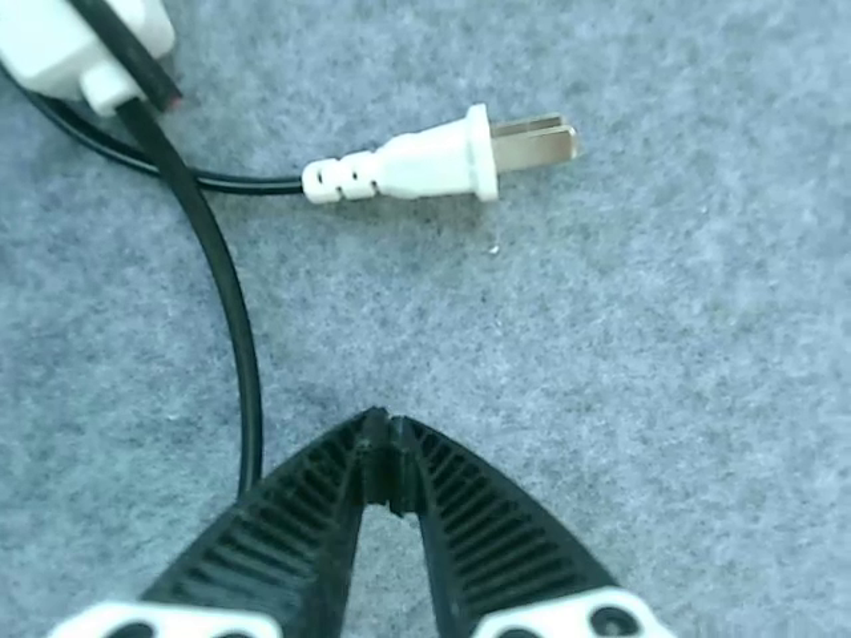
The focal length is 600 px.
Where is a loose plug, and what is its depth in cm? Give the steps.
Location: (427, 161)
Endpoints: (347, 154), (577, 151)
Size in the image = √((577 − 347)² + (154 − 151)²) = 230 px
Actual size ≈ 4.7 cm
Depth = focal length × actual size ÷ size in the image = 600 × 4.7 ÷ 230 = 12.3 cm
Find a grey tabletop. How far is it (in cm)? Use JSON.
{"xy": [690, 332], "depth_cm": 14.2}
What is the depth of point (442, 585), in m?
0.085
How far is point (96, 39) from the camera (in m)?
0.113
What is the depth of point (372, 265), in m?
0.138
